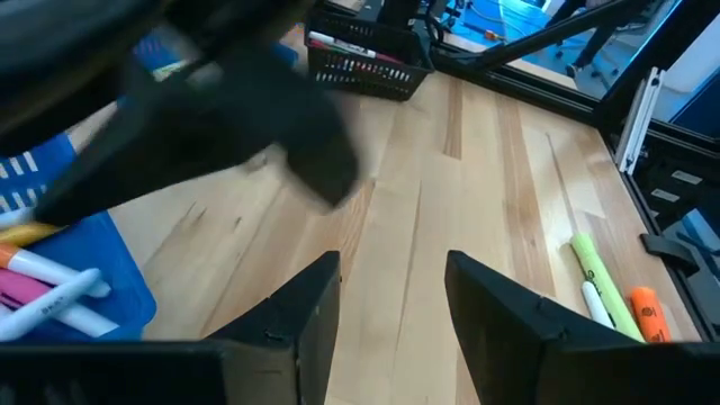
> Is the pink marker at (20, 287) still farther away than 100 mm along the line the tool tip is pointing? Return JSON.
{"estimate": false}
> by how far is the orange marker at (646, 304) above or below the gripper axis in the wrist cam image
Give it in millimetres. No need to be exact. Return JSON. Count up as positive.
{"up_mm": -129}
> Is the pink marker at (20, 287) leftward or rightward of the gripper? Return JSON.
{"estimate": "left"}
